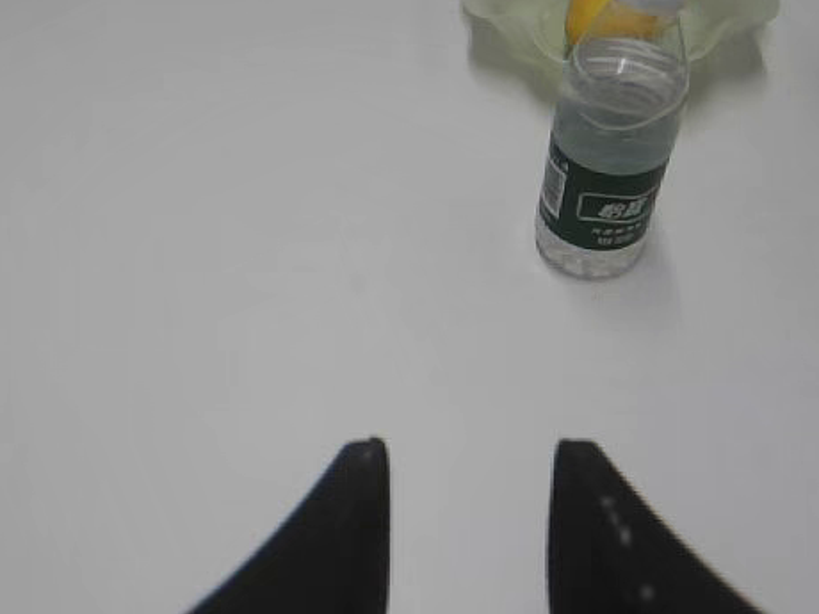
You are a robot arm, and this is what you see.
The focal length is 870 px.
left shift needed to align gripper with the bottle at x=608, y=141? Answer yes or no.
no

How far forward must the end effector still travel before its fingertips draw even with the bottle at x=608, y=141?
28.3 cm

